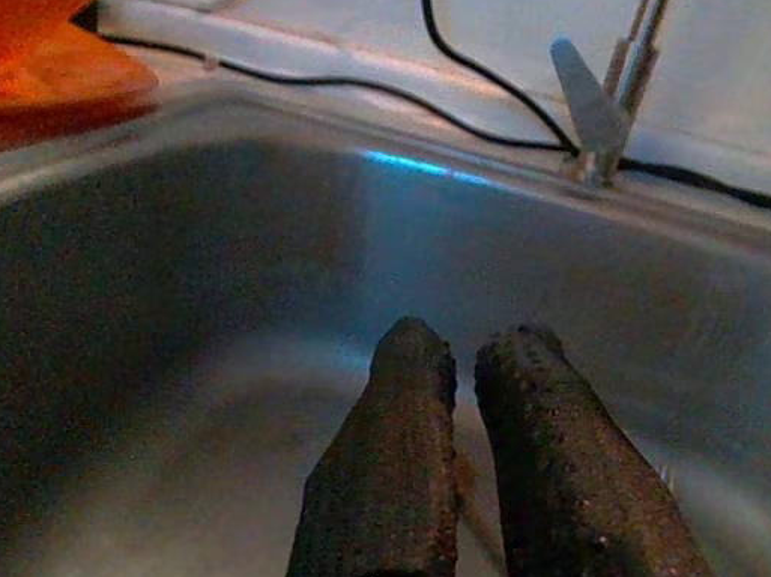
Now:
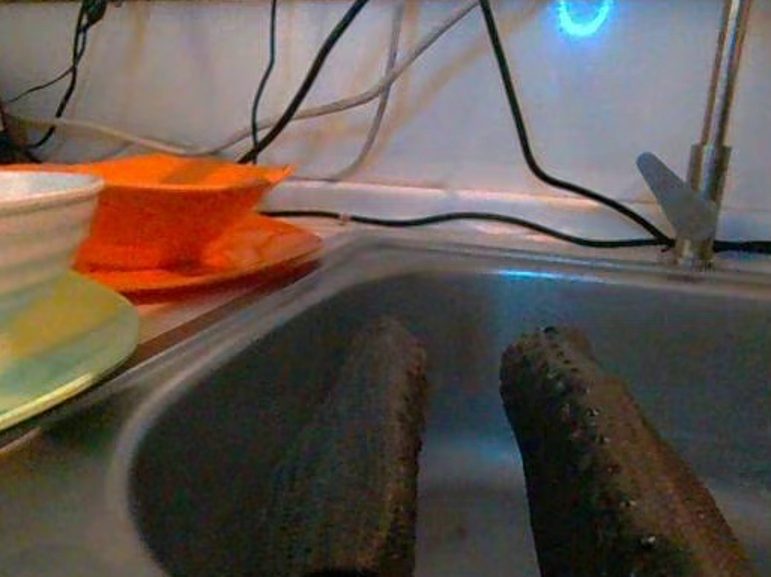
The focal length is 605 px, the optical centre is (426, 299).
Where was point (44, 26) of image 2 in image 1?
out of view
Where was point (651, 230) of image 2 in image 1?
[559, 135]
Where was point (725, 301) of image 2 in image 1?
[618, 225]
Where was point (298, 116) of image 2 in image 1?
out of view
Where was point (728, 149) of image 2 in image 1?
[656, 52]
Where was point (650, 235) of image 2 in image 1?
[555, 139]
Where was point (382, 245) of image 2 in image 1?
[246, 101]
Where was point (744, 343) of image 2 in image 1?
[629, 273]
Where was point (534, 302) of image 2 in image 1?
[413, 196]
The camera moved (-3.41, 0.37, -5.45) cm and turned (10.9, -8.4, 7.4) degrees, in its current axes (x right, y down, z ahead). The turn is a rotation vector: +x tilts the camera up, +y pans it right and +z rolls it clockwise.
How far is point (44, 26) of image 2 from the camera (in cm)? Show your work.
Same point in image 1: out of view, so can't triangulate
Depth ≈ 61.8 cm
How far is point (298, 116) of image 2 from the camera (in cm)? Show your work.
Same point in image 1: out of view, so can't triangulate
Depth ≈ 54.1 cm
